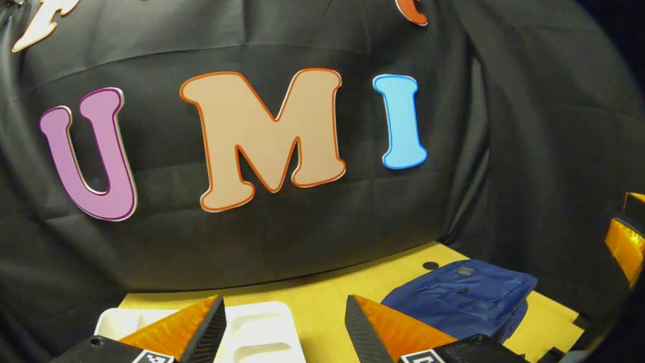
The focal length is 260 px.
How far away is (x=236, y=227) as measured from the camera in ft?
1.803

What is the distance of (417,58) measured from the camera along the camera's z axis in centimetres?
65.4

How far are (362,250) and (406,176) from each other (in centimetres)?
27.8

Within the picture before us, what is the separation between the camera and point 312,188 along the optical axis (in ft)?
1.972

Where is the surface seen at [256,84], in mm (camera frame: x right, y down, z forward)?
(-132, -231, 475)

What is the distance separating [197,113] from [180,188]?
183 millimetres

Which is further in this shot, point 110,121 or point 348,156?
point 348,156

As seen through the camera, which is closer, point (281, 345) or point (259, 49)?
point (281, 345)

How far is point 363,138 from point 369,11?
16.52 inches

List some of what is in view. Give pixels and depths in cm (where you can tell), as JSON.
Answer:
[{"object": "yellow table", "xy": [334, 310]}, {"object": "white rack", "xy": [264, 361], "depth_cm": 29.1}]

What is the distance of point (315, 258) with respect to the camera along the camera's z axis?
2.167ft

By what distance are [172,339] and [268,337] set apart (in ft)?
1.171

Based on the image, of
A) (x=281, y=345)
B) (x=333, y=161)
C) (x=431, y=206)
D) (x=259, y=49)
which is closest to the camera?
(x=281, y=345)

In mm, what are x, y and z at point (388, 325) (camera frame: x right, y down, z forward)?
(33, 73, 94)

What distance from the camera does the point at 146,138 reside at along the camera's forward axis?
410 mm

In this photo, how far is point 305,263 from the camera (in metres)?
0.652

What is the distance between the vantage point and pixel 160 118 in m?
0.414

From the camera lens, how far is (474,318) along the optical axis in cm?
37.4
